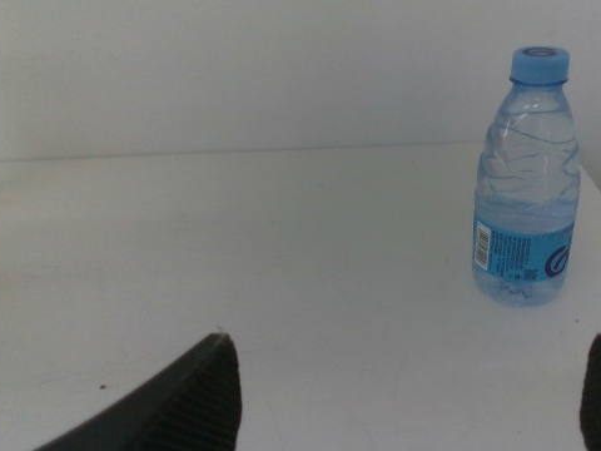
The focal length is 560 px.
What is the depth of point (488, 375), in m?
0.342
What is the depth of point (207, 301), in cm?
41.2
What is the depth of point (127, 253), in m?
0.468
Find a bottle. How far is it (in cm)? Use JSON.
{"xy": [527, 171], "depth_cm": 34.1}
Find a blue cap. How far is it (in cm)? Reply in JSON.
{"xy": [539, 62], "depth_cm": 30.8}
